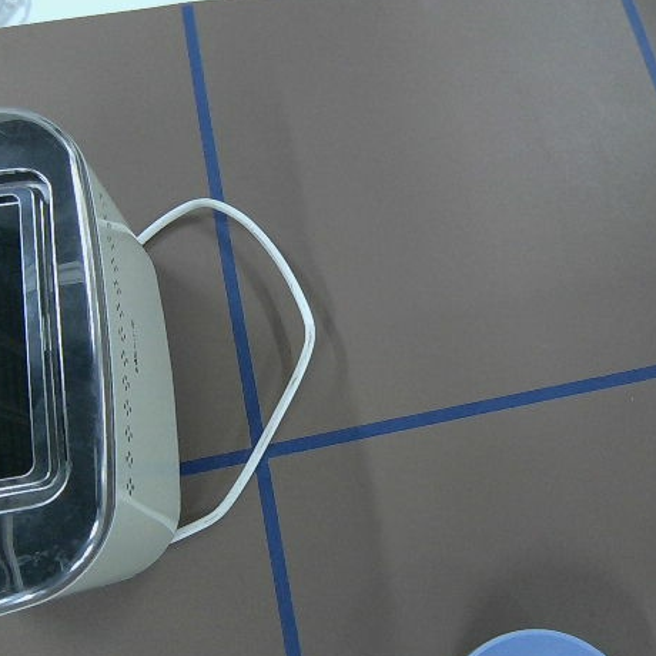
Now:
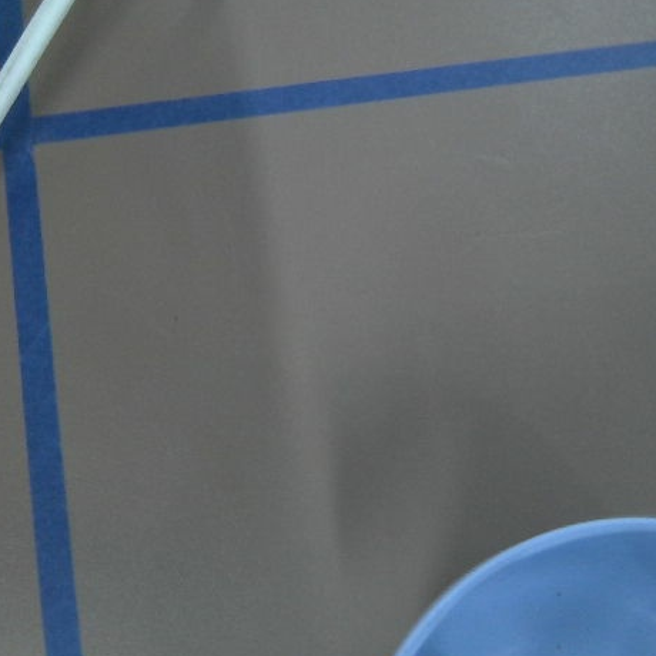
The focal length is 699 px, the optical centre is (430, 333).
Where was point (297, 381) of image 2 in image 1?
[391, 565]
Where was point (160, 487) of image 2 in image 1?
[335, 618]
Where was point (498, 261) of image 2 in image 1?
[478, 502]
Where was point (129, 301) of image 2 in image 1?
[314, 532]
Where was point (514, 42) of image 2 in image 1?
[481, 392]
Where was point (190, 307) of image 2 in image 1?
[342, 533]
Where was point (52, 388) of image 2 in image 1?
[283, 574]
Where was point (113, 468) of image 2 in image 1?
[314, 610]
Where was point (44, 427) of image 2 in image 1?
[281, 592]
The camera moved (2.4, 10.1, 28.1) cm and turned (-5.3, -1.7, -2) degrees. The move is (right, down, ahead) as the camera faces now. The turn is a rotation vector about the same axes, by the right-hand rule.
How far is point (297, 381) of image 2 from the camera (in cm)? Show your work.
Same point in image 1: (391, 565)
Lens distortion: small
Without the rotation = (391, 565) rotated by (5.3, 1.7, 2) degrees = (406, 494)
Disparity in y = 494 - 381 = 113 px
Pixels from centre = 494 - 333 = 161 px
Depth = (focal length * move down - pixels from centre * move ahead) / disparity = (699 * 10.1 - 161 * 28.1) / 113 = (7059.9 - 4524.1) / 113 = 2535.8 / 113 = 22.4 cm
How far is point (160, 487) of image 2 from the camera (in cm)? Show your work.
Same point in image 1: (335, 618)
Lens distortion: small
Without the rotation = (335, 618) rotated by (5.3, 1.7, 2) degrees = (350, 541)
Disparity in x = 350 - 160 = 190 px
Pixels from centre = 350 - 430 = -80 px
Depth = (focal length * move right - pixels from centre * move ahead) / disparity = (699 * 2.4 - (-80) * 28.1) / 190 = (1677.6 - (-2248)) / 190 = 3925.6 / 190 = 20.7 cm
